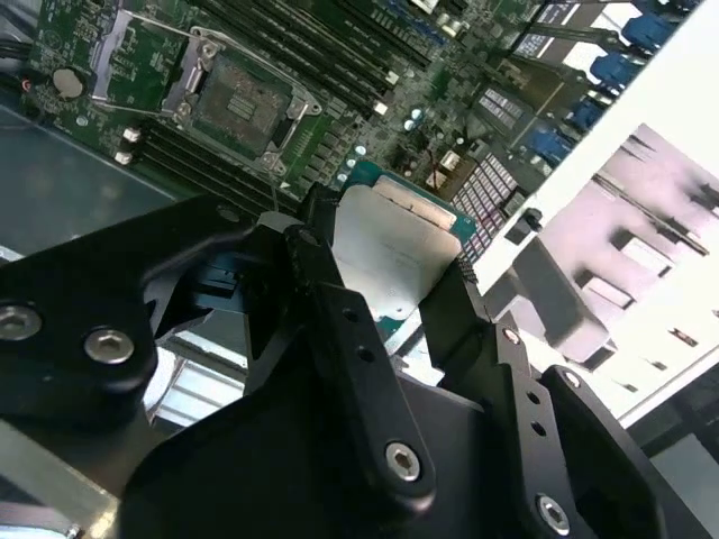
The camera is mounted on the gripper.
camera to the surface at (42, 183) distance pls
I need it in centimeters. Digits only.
28.9
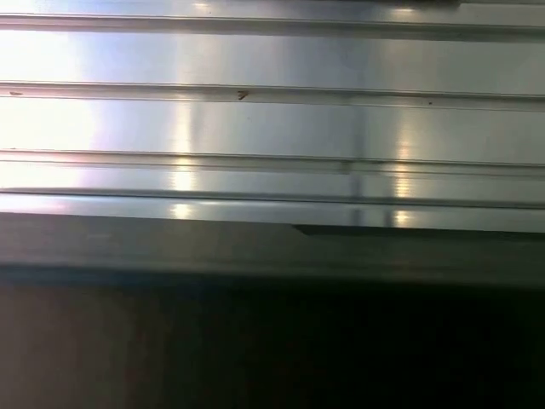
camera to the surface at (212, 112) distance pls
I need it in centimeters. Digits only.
20.4
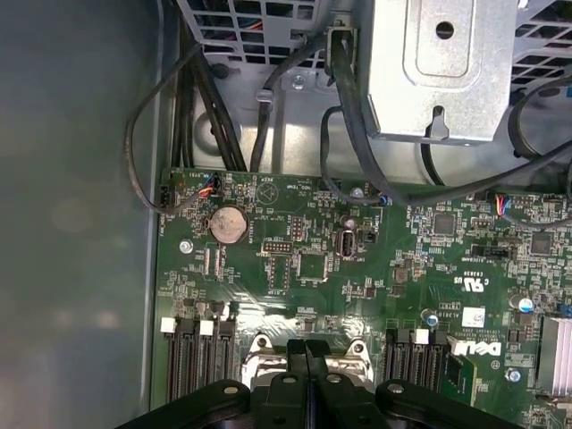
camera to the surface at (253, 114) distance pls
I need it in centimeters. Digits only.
21.7
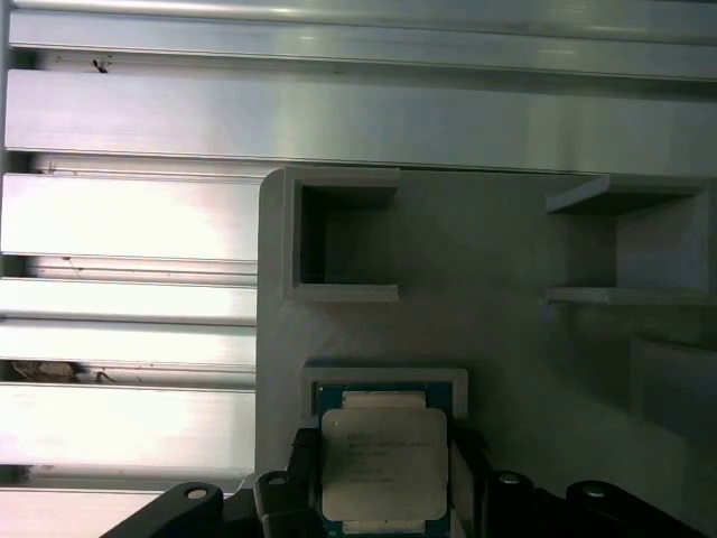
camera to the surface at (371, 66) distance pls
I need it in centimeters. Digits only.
17.2
